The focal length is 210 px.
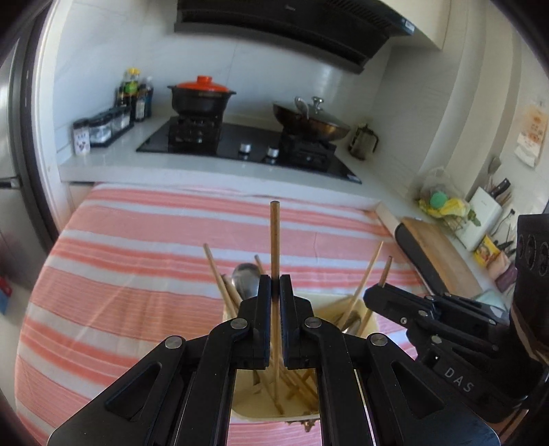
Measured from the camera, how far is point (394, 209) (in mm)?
628

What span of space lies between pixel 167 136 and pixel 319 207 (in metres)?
0.546

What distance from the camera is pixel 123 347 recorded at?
0.195 metres

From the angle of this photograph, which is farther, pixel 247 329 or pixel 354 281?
pixel 354 281

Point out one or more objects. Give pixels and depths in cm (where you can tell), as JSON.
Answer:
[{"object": "wooden cutting board", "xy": [436, 254], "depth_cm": 44.8}, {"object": "wooden chopstick", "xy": [275, 247]}, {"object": "cream utensil holder", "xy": [270, 413]}, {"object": "red lid", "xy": [202, 85], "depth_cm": 55.1}, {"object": "wok", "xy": [310, 120], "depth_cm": 60.9}]

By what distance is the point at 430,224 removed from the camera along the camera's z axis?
22.99 inches

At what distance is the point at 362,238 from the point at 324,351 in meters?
0.525

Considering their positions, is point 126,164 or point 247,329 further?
point 126,164

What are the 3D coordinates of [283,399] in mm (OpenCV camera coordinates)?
(12, 196, 183)

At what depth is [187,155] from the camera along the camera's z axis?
20.92 inches

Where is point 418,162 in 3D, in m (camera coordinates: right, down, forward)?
(0.600, -0.266, 0.694)

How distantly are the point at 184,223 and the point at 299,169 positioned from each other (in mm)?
388

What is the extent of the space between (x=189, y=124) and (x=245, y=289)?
649mm

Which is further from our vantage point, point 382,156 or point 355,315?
point 382,156

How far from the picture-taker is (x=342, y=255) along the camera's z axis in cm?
45.8

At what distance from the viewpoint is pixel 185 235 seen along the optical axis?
15.06 inches

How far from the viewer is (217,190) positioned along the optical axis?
516mm

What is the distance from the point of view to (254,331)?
2.85 inches
